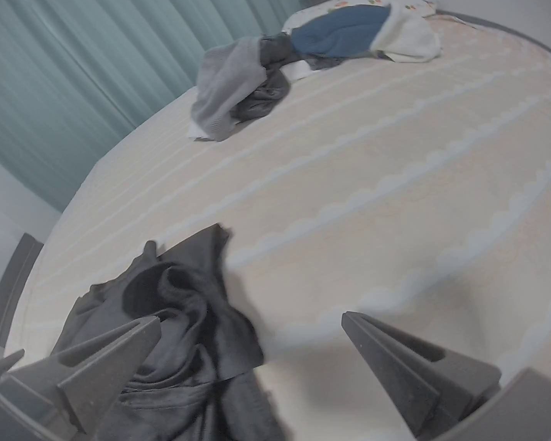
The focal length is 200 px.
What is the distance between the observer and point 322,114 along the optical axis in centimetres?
25.2

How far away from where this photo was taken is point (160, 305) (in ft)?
0.479

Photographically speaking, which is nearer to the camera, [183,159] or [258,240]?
[258,240]

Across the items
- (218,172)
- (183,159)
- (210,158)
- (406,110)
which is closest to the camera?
(406,110)

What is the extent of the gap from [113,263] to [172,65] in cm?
144.1

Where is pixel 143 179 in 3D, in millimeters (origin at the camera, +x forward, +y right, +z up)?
(377, -288, 91)

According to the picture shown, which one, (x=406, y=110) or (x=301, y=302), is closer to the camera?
(x=301, y=302)

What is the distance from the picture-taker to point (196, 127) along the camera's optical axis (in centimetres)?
33.9

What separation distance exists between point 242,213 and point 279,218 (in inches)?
1.71

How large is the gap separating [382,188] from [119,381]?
200mm

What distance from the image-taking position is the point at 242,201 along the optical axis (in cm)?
21.0

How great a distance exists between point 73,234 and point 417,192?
780mm

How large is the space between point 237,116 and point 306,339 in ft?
1.092

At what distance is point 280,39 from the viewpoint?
313 millimetres

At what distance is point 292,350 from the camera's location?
11.4cm

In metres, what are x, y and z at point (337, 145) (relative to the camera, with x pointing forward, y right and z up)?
(0.205, 0.067, 0.079)

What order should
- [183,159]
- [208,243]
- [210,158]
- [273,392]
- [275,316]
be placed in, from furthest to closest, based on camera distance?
[183,159] > [210,158] > [208,243] > [275,316] > [273,392]

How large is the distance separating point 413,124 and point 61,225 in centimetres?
119.9

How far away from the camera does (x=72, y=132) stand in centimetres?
106.1

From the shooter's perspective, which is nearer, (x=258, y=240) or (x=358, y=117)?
(x=258, y=240)

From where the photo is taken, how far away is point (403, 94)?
21.7 cm

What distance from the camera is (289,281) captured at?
143 millimetres

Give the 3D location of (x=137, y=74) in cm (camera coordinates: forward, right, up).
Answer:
(98.7, -92.0, 102.7)
